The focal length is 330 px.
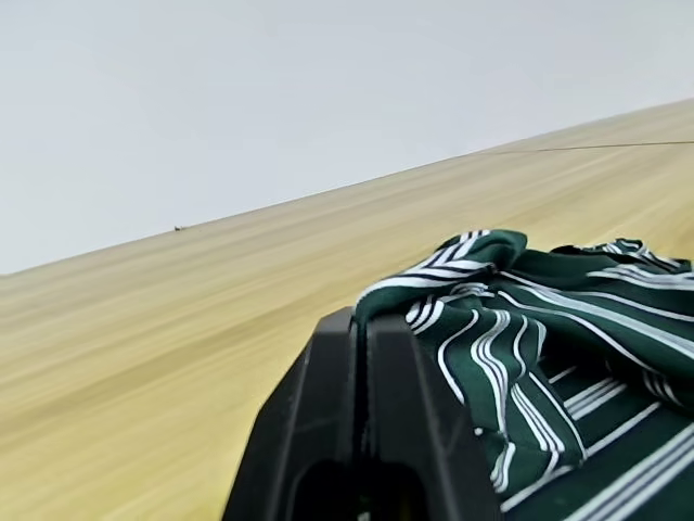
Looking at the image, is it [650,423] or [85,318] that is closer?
[650,423]

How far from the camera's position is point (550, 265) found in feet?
0.512

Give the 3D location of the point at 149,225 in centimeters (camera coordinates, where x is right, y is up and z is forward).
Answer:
(-39.7, 11.1, 64.1)

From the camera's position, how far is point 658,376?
0.435 ft

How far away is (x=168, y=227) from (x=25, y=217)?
8.36 inches

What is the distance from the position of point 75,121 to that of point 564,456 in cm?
75.6

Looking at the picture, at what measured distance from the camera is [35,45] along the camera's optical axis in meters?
0.482

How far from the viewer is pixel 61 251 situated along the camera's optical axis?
0.582 metres

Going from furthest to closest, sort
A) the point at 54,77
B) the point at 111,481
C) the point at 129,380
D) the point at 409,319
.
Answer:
the point at 54,77, the point at 129,380, the point at 111,481, the point at 409,319

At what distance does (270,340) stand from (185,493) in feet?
0.395

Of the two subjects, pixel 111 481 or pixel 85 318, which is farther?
pixel 85 318

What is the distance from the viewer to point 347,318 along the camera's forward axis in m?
0.083

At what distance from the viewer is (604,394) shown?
0.140 meters

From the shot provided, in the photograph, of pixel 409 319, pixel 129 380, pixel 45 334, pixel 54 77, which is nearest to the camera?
pixel 409 319

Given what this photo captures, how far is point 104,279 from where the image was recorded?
0.459 metres

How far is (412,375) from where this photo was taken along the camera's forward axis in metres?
0.064

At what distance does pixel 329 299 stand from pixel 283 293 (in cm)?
5.5

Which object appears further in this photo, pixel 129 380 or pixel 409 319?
pixel 129 380

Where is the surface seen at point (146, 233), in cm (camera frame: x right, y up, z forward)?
(-40.2, 9.4, 64.2)

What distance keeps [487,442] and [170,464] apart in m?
0.155

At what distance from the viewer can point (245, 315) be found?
0.304m

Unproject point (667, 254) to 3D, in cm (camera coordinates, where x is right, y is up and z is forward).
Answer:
(27.7, 2.4, 28.8)

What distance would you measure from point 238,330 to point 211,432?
0.352 ft
